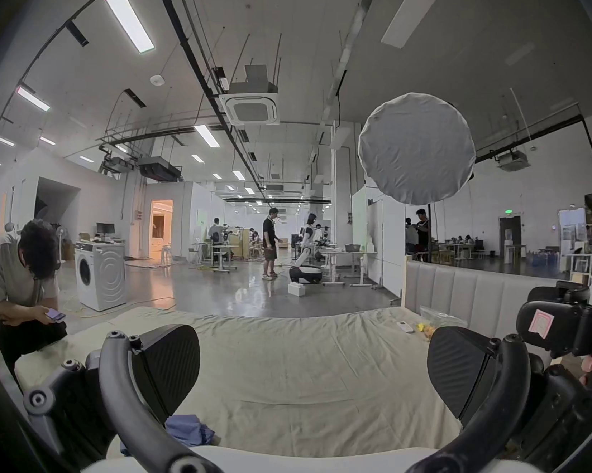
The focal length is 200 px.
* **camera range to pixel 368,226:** 4.41 meters
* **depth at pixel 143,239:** 6.32 meters
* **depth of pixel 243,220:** 7.45 meters
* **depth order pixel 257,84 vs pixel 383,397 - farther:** Pixel 257,84
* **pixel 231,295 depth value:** 3.47 meters
